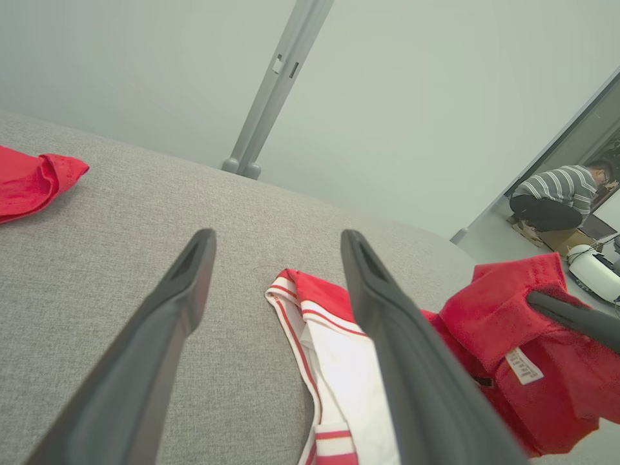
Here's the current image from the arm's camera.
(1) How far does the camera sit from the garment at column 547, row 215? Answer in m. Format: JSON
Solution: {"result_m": 2.537}
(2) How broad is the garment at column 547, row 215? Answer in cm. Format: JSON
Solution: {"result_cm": 28.0}
